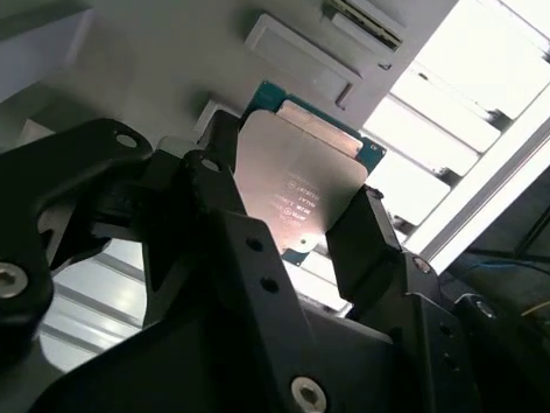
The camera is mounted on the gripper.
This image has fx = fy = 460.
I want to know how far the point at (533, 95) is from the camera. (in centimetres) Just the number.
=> 24.2
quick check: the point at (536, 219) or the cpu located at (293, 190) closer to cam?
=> cpu located at (293, 190)
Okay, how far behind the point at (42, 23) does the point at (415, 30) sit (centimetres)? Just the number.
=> 4.7
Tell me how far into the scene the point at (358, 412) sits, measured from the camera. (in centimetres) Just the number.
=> 7.2
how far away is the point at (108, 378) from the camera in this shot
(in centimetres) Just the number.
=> 6.0
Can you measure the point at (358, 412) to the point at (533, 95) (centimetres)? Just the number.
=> 22.7
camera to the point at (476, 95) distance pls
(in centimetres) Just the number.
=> 24.1
